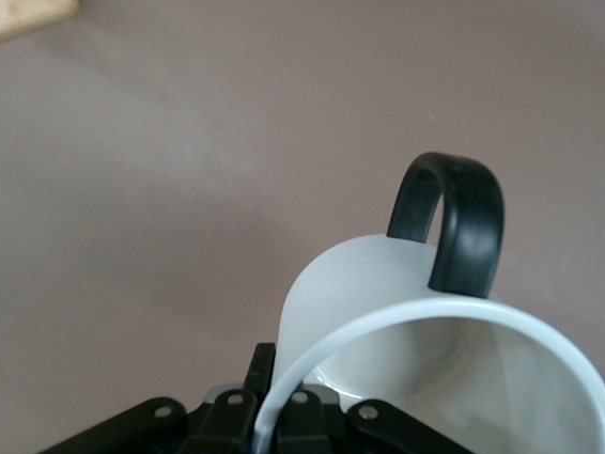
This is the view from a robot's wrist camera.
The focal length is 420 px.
cup in view: Yes.
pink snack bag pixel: Not in the image.
the spot at (179, 290) depth estimate: 15.9 inches.
